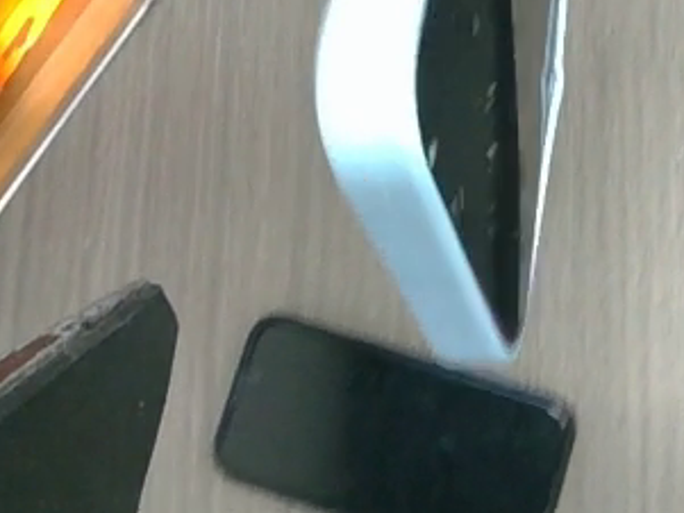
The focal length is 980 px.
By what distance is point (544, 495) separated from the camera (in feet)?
1.325

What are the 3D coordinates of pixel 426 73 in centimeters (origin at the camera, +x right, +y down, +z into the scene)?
(1.1, -2.2, 11.9)

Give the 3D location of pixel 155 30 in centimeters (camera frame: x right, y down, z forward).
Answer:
(-9.2, -11.5, 50.8)

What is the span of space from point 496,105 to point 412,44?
40 millimetres

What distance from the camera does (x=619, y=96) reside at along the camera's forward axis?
0.431m

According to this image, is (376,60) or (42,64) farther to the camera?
(42,64)

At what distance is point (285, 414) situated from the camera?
0.444 m

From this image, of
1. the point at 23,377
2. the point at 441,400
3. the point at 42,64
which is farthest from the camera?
the point at 42,64

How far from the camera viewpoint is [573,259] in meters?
0.425

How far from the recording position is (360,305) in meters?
0.452

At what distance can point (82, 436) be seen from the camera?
0.120m

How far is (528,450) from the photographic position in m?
0.409

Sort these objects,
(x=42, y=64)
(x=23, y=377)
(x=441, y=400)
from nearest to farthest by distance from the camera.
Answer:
(x=23, y=377)
(x=441, y=400)
(x=42, y=64)

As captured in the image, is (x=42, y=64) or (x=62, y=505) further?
(x=42, y=64)

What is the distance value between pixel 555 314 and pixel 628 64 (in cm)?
11.9

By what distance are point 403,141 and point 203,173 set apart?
0.379m

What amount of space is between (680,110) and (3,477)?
0.379 metres

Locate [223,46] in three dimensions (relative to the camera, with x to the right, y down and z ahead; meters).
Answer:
(-0.057, -0.105, 0.495)

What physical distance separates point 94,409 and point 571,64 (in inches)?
14.16

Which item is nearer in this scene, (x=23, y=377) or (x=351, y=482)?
(x=23, y=377)

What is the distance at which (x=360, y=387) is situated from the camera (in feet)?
1.429

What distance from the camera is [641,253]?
41.6cm

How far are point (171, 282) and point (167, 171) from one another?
5.5 centimetres
